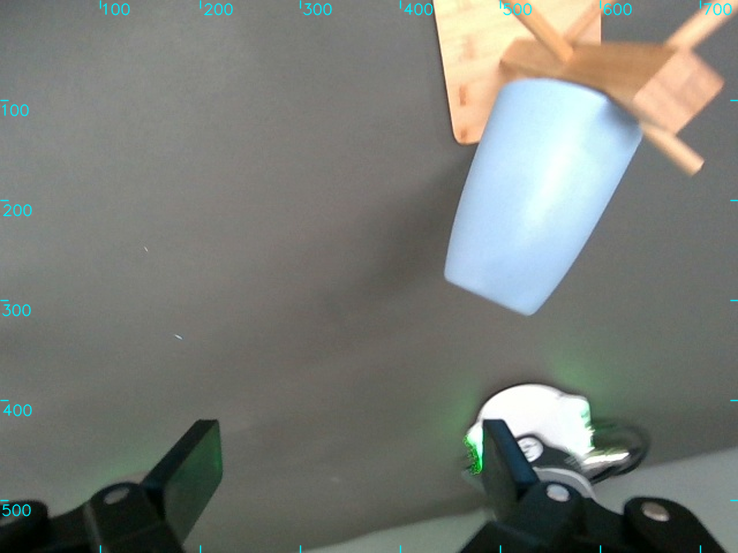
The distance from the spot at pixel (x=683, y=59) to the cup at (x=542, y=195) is 0.072 metres.
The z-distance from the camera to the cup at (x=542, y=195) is 0.210 metres.
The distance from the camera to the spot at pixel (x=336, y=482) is 0.831 metres.
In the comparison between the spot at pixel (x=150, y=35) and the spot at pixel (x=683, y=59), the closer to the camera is the spot at pixel (x=683, y=59).
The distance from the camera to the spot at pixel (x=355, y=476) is 0.817 metres.
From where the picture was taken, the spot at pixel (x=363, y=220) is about 0.576 metres away.
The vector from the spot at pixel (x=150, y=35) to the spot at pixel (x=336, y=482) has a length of 0.758 metres.
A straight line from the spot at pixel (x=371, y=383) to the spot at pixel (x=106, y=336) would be 0.432 metres long.
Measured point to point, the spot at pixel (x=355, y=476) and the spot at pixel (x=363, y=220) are 0.501 metres apart.
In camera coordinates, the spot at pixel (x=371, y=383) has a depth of 0.706 metres.
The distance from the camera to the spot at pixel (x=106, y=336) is 0.711 metres.
